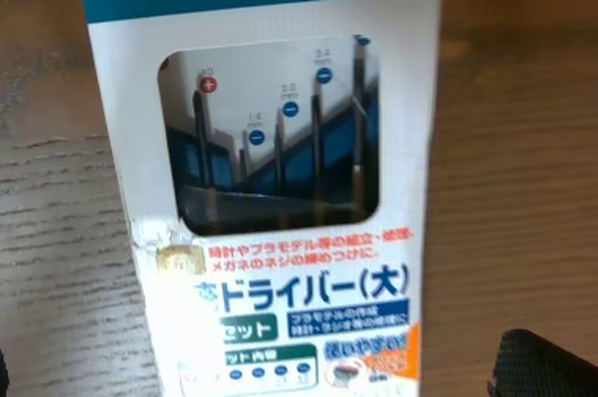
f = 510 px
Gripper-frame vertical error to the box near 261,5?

61 millimetres up.

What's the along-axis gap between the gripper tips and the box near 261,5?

Approximately 43 millimetres.

